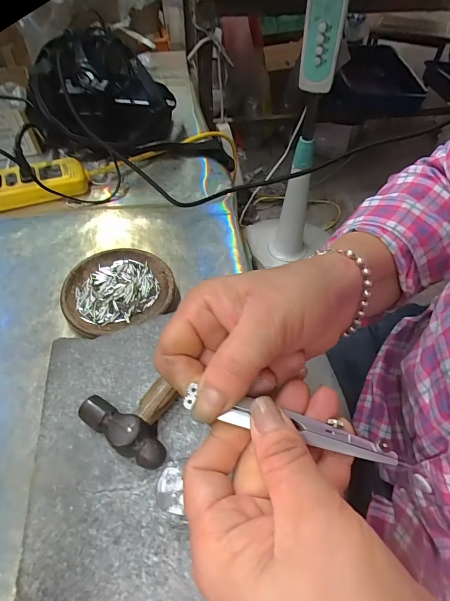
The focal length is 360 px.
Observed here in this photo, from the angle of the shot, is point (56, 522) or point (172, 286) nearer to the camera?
point (56, 522)

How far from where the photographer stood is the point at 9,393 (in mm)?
324

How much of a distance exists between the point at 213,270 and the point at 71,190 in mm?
244

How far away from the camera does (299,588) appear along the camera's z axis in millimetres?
117

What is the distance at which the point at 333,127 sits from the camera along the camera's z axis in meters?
1.362

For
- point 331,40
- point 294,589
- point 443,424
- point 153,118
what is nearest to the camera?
point 294,589

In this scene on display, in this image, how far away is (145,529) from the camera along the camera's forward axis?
21.6 cm

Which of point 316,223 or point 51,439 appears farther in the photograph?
point 316,223

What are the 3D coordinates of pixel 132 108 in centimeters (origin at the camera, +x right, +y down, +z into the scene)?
(-14.8, -30.6, 58.0)

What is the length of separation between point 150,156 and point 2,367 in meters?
0.367

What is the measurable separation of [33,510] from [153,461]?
7.8cm

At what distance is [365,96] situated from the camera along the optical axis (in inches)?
51.10

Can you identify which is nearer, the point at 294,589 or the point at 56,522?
the point at 294,589

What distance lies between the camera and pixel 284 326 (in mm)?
179

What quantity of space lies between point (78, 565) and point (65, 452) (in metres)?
0.065

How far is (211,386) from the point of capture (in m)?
0.173

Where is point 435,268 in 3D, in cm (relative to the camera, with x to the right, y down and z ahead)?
(15.8, -2.4, 27.2)

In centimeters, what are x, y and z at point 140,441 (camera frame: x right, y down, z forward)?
(-5.3, 8.9, 22.9)

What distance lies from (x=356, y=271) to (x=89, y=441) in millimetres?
206

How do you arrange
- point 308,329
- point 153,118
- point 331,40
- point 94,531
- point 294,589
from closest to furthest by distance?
point 294,589 → point 308,329 → point 94,531 → point 153,118 → point 331,40

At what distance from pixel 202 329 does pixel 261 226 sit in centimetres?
101.9

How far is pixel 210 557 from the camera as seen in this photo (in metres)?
0.136

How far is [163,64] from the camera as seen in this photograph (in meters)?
0.776
